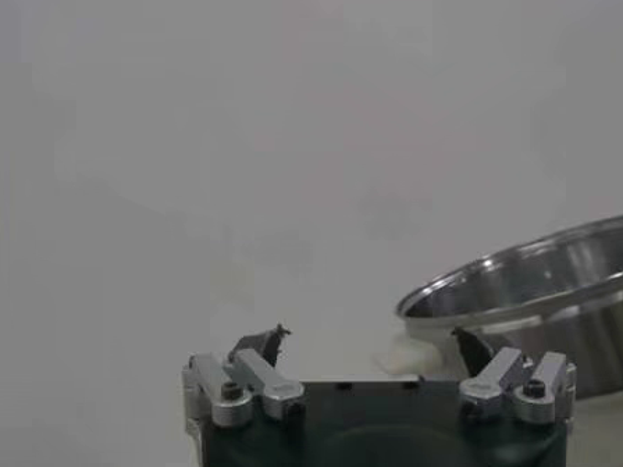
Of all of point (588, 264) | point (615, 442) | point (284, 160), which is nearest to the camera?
point (615, 442)

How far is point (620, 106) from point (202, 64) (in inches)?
29.79

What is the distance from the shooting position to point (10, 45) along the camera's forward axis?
24.18 inches

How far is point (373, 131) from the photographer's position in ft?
2.425

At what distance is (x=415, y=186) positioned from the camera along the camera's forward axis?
0.746m

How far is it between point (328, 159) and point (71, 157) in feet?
1.169

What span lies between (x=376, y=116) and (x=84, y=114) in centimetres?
42.4

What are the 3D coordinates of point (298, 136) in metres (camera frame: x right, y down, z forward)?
(-0.018, -0.147, 0.702)

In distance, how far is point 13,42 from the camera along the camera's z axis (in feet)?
2.017

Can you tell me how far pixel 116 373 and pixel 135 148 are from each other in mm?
310

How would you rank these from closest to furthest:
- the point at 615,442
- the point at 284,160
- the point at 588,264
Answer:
1. the point at 615,442
2. the point at 588,264
3. the point at 284,160

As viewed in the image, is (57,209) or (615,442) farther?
(57,209)

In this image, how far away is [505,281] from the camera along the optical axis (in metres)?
0.545

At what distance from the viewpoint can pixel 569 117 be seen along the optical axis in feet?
2.639

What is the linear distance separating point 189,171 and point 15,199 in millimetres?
220

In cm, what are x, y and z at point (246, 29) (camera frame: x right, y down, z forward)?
(-9.3, -29.8, 68.0)

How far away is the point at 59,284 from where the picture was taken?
630 mm

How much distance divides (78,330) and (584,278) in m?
0.646

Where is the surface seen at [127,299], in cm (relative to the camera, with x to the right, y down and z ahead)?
(-25.1, 9.0, 64.5)

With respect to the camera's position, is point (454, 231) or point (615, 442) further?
point (454, 231)

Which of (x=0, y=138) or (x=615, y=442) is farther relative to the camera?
(x=0, y=138)

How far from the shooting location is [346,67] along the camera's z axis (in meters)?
0.730

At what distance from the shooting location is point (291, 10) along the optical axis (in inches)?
27.47
